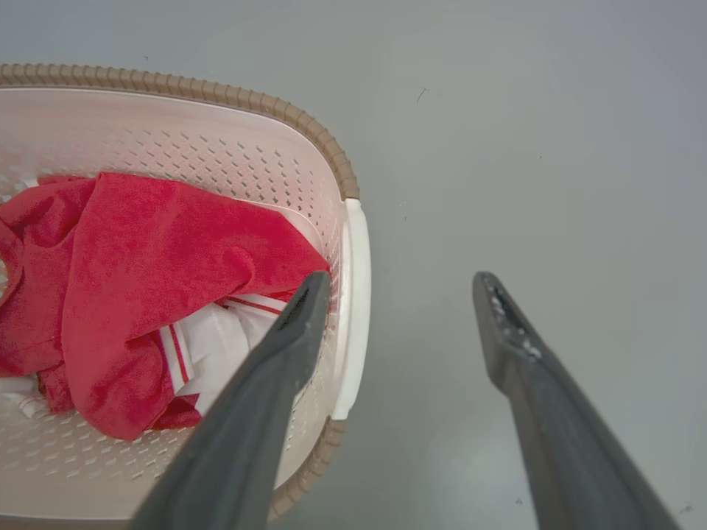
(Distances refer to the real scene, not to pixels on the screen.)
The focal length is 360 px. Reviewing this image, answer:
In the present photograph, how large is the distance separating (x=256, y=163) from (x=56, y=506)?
0.255 meters

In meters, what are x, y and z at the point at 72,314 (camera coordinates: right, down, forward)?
(-0.214, 0.038, 0.293)

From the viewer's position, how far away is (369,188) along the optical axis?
0.344 metres

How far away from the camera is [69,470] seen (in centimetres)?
26.0

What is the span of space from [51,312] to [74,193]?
0.100 metres

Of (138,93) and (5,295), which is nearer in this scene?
(138,93)

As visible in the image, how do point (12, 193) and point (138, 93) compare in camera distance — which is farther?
point (12, 193)

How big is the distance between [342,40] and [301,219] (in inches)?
8.94

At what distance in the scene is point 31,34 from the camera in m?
0.386

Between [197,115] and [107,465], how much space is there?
0.249 metres

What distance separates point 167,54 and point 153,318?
286 mm

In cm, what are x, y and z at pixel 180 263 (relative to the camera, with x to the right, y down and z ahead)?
(-13.4, -0.2, 29.5)

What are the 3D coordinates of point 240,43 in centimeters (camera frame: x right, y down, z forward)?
(-12.2, -24.0, 39.8)

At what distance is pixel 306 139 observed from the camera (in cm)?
22.7

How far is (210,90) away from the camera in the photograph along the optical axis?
0.713 ft

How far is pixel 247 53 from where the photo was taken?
0.396 meters

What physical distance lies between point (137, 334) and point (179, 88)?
0.575ft

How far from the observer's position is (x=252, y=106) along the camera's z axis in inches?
8.72

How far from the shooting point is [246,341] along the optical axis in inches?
11.92

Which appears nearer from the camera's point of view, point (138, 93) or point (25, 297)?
point (138, 93)

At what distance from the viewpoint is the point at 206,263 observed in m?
0.297
